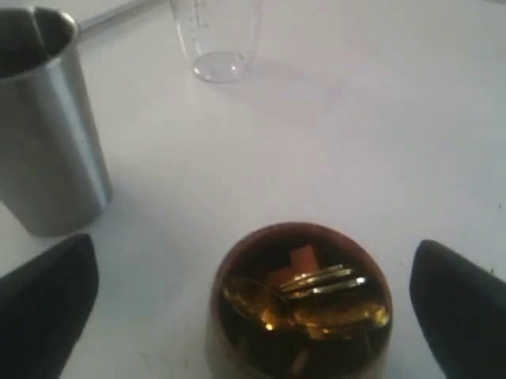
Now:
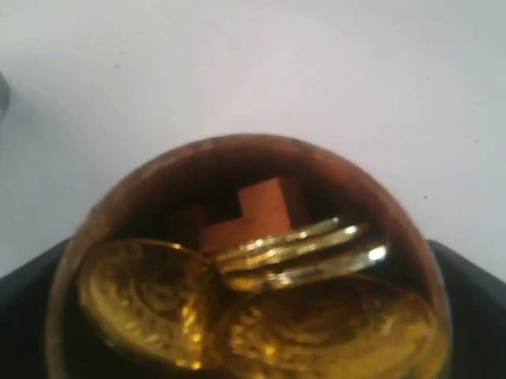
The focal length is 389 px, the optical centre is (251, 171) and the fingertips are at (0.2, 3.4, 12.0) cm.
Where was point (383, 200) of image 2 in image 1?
[364, 256]
